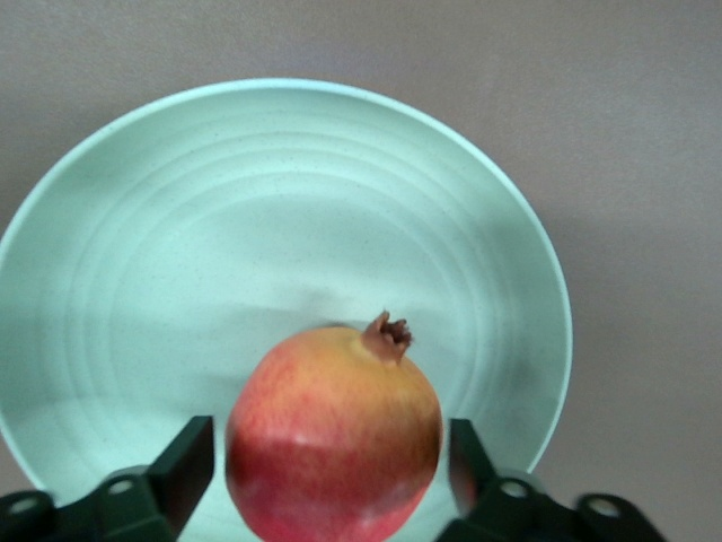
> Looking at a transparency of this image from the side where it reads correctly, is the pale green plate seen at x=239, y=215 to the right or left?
left
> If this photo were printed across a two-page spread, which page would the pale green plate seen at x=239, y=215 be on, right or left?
left
